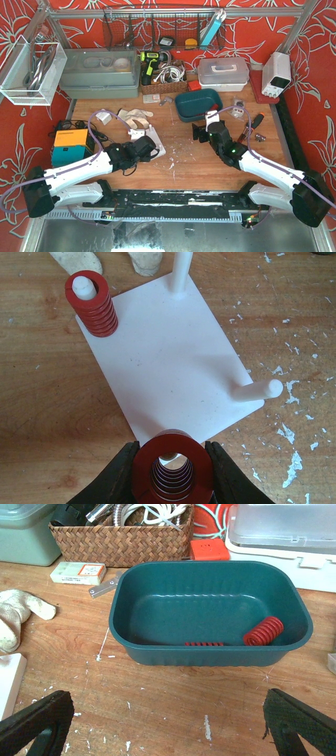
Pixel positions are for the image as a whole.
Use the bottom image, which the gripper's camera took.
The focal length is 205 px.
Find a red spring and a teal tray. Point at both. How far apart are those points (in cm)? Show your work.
Red spring: pixel (263, 631), depth ≈ 27.2 cm
Teal tray: pixel (210, 653), depth ≈ 22.6 cm
Difference in the image plane ≈ 8.5 cm
Depth difference = 27.2 - 22.6 = 4.6 cm
Total distance = sqrt(difference in the image plane^2 + depth difference^2) = sqrt(8.5^2 + 4.6^2) = 9.7 cm
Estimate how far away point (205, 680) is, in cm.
26.6
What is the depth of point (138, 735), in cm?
22.8
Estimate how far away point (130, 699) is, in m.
0.253
